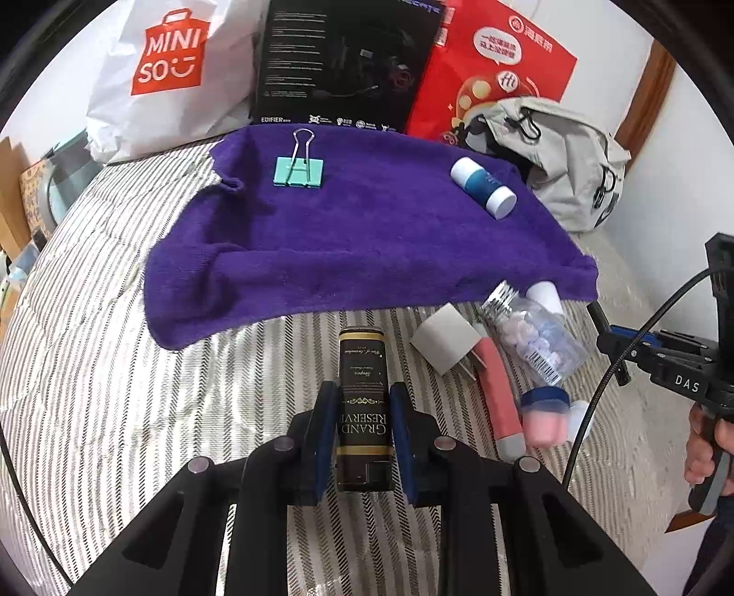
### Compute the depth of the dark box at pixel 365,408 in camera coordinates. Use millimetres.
113 millimetres

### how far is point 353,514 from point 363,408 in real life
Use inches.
2.1 inches

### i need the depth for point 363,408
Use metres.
0.113 metres

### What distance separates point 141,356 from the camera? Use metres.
0.124 metres

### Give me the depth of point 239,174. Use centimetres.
18.4 centimetres

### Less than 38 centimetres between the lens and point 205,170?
yep

